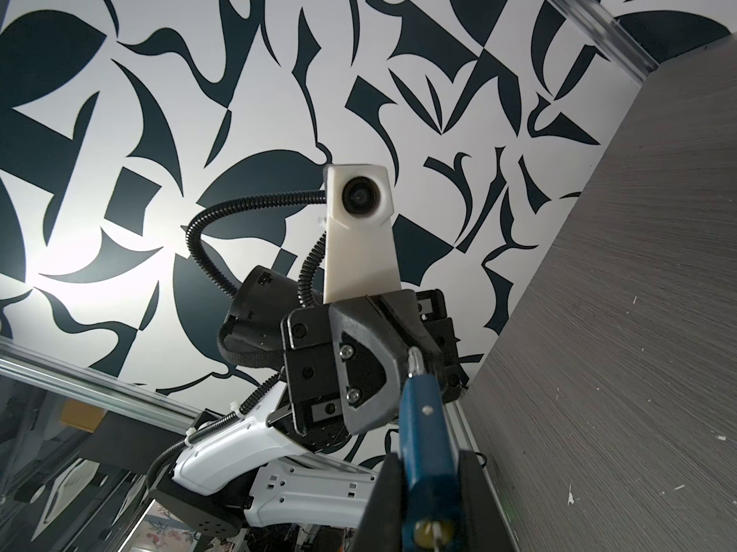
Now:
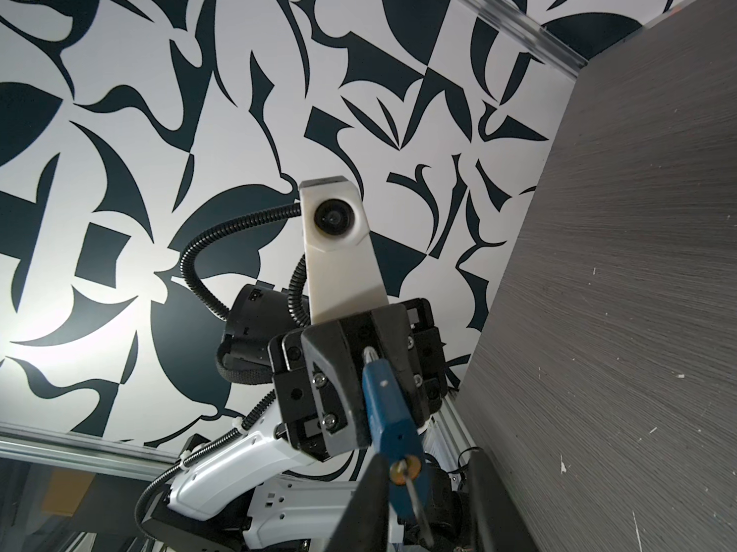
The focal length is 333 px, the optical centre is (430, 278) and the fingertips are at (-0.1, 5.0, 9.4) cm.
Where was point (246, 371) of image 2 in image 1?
[248, 353]
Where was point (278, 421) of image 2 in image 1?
[273, 408]
